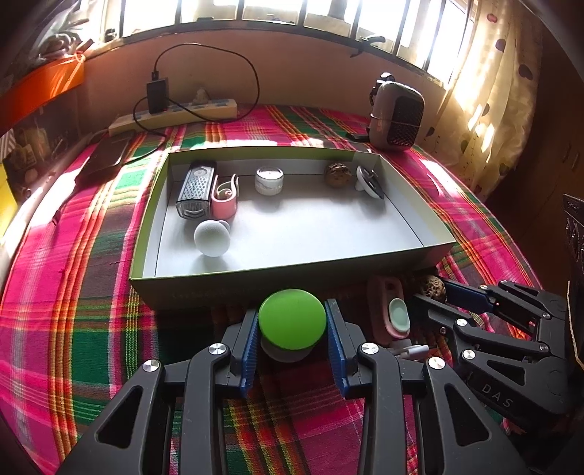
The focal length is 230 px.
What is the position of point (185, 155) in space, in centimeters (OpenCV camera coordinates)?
(-10.4, -9.0, 18.8)

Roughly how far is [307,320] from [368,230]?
0.414 ft

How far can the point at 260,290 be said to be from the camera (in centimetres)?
12.7

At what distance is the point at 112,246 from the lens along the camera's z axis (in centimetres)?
14.5

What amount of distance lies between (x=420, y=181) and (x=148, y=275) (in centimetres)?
37.4

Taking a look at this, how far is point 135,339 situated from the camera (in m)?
0.106

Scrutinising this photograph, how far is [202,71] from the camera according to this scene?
0.351 metres

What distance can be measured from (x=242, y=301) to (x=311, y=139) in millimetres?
277

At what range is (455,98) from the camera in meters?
0.476

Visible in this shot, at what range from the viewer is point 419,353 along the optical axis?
0.114 m

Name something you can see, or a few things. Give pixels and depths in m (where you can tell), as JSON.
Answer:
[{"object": "pink clip", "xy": [225, 200], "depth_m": 0.183}, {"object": "grey lamp", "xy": [194, 192], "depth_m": 0.161}, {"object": "black-and-white disc", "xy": [369, 181], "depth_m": 0.222}, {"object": "plaid cloth", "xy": [73, 311]}, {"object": "green-capped knob", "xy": [292, 320], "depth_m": 0.103}, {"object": "white jar", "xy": [269, 180], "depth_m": 0.197}]

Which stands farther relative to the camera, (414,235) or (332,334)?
(414,235)

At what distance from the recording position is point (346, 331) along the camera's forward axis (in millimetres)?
91

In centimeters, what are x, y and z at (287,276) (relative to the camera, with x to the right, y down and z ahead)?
(-0.3, 1.6, 12.3)

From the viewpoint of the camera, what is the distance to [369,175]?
0.234 metres

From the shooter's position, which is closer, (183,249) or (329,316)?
(329,316)

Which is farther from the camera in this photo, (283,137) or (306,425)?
(283,137)

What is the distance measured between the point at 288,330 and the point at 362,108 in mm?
631
